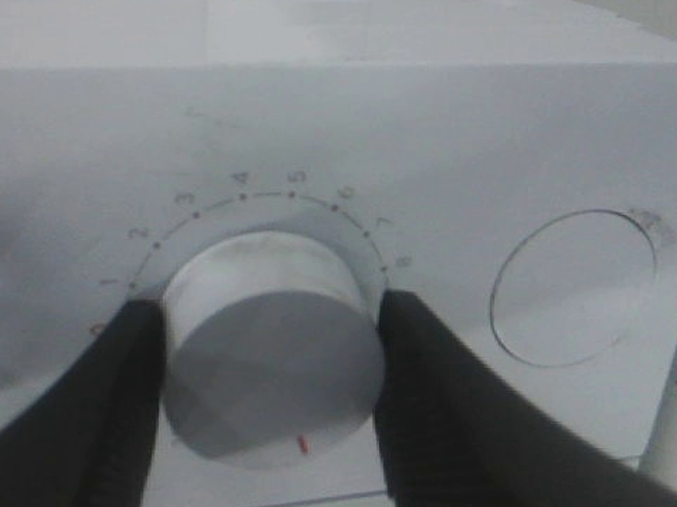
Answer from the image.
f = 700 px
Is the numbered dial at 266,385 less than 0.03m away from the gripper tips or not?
yes

